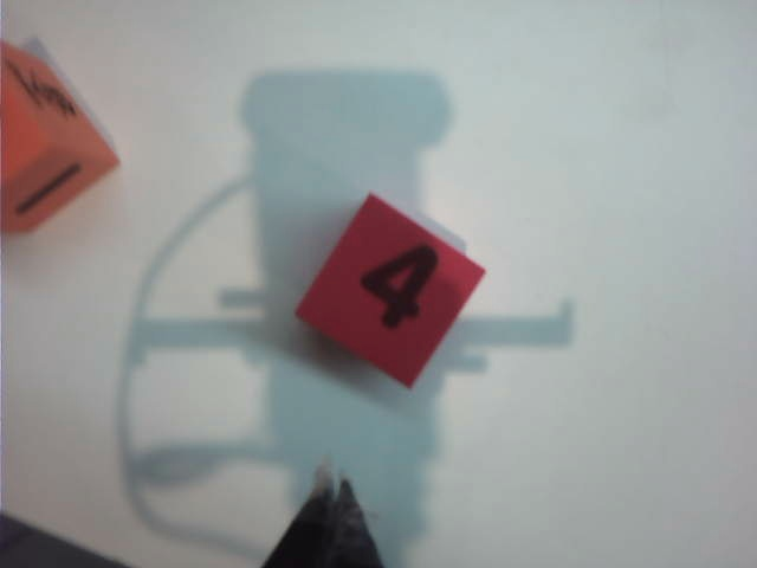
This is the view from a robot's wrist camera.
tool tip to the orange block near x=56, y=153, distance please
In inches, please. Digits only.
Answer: 6.5
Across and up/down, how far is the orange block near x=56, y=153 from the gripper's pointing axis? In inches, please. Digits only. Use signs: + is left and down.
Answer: [4.3, -0.8]
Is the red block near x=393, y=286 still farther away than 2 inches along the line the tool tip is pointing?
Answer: yes
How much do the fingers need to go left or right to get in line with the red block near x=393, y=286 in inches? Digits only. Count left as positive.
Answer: -0.4
